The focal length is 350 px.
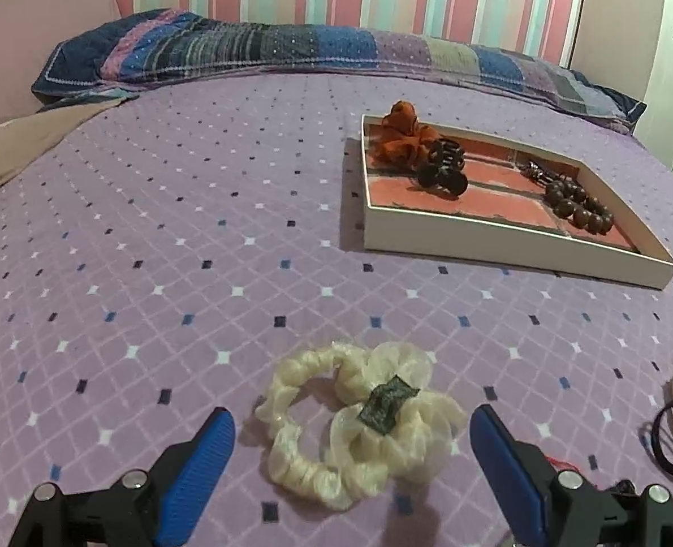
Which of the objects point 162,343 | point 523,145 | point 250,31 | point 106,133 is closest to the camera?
point 162,343

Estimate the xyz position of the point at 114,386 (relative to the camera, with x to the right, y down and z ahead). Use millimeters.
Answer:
(-113, 53, 143)

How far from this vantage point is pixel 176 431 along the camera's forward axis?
13.0cm

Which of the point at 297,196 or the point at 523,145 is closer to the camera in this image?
the point at 297,196

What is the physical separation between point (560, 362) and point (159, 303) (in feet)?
0.798

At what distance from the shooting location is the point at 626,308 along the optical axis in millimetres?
215

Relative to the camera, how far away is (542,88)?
903mm

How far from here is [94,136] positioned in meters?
0.474

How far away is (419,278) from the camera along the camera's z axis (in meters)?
0.223

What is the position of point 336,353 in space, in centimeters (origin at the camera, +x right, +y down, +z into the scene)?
(0.0, 3.2, 13.9)

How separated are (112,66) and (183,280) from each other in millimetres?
1065

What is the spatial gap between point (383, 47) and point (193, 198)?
83.7cm

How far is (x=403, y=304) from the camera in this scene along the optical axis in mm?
203

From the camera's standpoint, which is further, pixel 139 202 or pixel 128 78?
pixel 128 78

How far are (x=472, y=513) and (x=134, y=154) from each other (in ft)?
1.629

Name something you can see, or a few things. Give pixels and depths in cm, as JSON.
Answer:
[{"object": "patchwork pillow", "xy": [237, 49], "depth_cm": 81.1}, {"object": "cream scrunchie", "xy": [356, 434], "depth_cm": 12.0}]

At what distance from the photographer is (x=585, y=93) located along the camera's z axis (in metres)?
0.975

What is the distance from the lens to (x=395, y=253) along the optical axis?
0.243m
